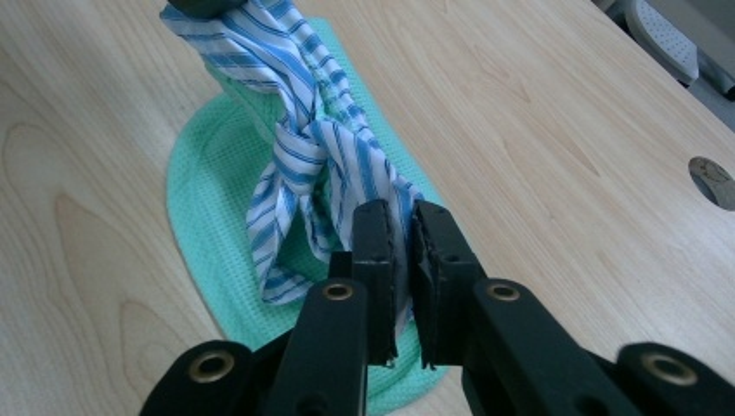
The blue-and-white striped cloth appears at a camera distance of 0.105 metres.
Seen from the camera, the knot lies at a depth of 0.104 metres.
